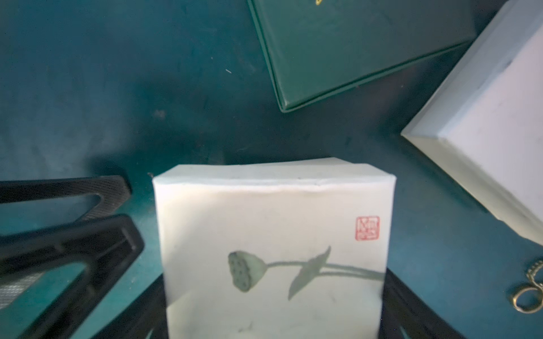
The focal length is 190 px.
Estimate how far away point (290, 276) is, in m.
0.074
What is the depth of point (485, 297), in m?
0.131
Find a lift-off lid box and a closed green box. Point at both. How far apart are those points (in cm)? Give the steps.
Lift-off lid box: at (272, 219), depth ≈ 7.2 cm
Closed green box: at (352, 43), depth ≈ 8.0 cm
Offset in the image plane ≈ 7.5 cm
Depth offset = 8.0 − 7.2 = 0.8 cm
Total distance = √(offset in the image plane² + depth offset²) = √(7.5² + 0.8²) = 7.5 cm
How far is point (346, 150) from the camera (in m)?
0.120
